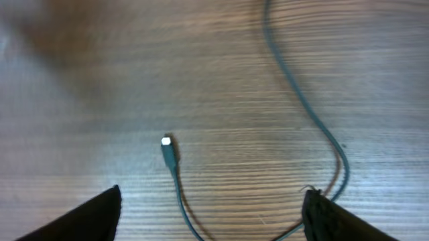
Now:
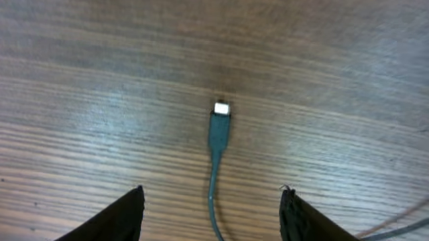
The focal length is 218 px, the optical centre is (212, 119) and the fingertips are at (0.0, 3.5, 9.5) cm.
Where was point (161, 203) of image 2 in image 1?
[151, 216]
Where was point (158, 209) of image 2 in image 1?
[150, 221]
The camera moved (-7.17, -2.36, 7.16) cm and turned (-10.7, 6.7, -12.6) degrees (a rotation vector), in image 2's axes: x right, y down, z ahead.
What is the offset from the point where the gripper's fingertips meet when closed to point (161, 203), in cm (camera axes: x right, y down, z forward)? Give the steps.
Same point in image 1: (151, 216)
Lens distortion: small
With the camera's turn undone = (151, 216) rotated by (10.7, -6.7, 12.6) degrees = (112, 156)
Parallax in x = 112 - 161 = -49 px
Pixels from centre = 112 - 212 = -100 px
Depth = (focal length * move right - pixels from centre * move ahead) / parallax = (218 * (-7.17) - (-100) * 7.16) / (-49) = (-1563.06 - (-716)) / (-49) = -847.06 / (-49) = 17.3 cm
Right of the camera = (x - centre x) * depth / focal length = (161 - 212) * 17.3 / 218 = -4.0 cm
Down from the camera = (y - centre y) * depth / focal length = (203 - 119) * 17.3 / 218 = 6.7 cm
From the fingertips = (right, down, depth) - fingertips = (-4.0, 6.7, 17.3) - (0.0, 3.5, 9.5) = (-4.0, 3.2, 7.8) cm
Between the fingers? no
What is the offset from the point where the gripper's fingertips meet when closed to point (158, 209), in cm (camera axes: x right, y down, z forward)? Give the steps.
Same point in image 1: (150, 221)
Lens distortion: small
With the camera's turn undone = (150, 221) rotated by (10.7, -6.7, 12.6) degrees = (110, 160)
Parallax in y = 160 - 209 = -49 px
Pixels from centre = 160 - 119 = 41 px
Depth = (focal length * move down - pixels from centre * move ahead) / parallax = (218 * (-2.36) - 41 * 7.16) / (-49) = (-514.48 - 293.56) / (-49) = -808.04 / (-49) = 16.5 cm
Right of the camera = (x - centre x) * depth / focal length = (158 - 212) * 16.5 / 218 = -4.1 cm
Down from the camera = (y - centre y) * depth / focal length = (209 - 119) * 16.5 / 218 = 6.8 cm
From the fingertips = (right, down, depth) - fingertips = (-4.1, 6.8, 16.5) - (0.0, 3.5, 9.5) = (-4.1, 3.3, 7.0) cm
Between the fingers? no
